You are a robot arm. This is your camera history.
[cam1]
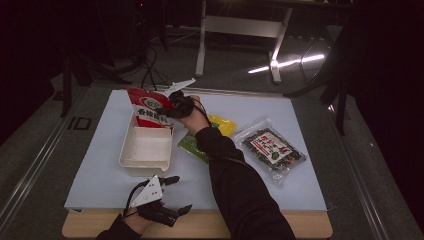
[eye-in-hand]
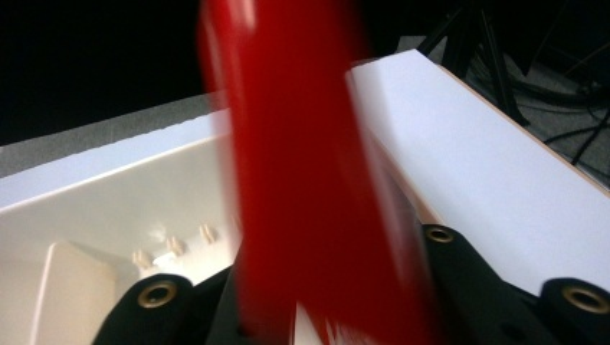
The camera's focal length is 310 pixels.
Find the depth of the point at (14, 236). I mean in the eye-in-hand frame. approximately 6.9 inches
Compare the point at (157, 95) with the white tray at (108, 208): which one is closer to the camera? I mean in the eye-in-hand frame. the white tray at (108, 208)
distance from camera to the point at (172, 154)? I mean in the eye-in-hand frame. approximately 7.2 inches
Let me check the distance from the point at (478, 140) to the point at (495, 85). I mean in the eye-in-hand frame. approximately 42.0 inches
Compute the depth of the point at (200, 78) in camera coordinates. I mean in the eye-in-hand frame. approximately 45.7 inches
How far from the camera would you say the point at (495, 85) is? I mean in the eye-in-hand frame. approximately 45.4 inches
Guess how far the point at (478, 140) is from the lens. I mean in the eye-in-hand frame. approximately 11.3 inches
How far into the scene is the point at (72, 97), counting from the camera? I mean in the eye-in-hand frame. approximately 41.2 inches
